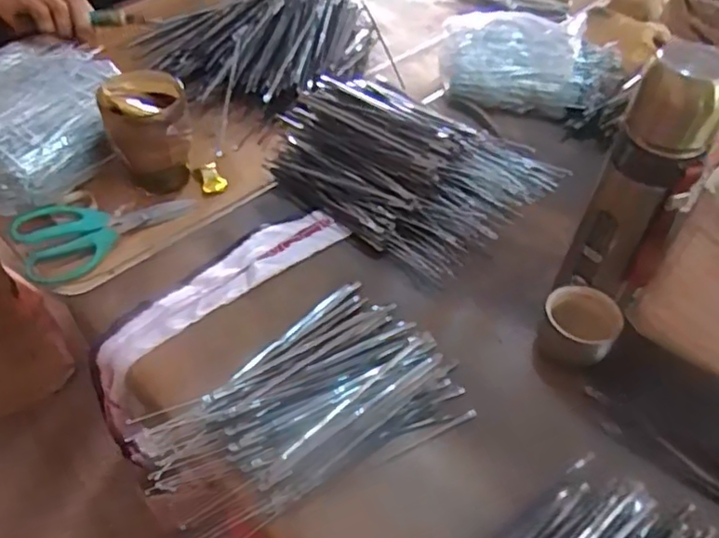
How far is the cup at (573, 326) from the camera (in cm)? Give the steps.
Edges: (538, 327), (623, 326)
True span parallel to the image plane ≈ 7.5 cm
Span in the image = √((623 − 538)² + (327 − 326)²) = 85 px
Focal length ≈ 640 px
Distance = focal length × true span / span in the image = 640 × 7.5 / 85 = 56.5 cm
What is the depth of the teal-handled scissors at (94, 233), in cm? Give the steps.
Edges: (21, 265), (192, 201)
True span parallel to the image plane ≈ 19.1 cm
Span in the image = √((192 − 21)² + (265 − 201)²) = 183 px
Distance = focal length × true span / span in the image = 640 × 19.1 / 183 = 66.8 cm
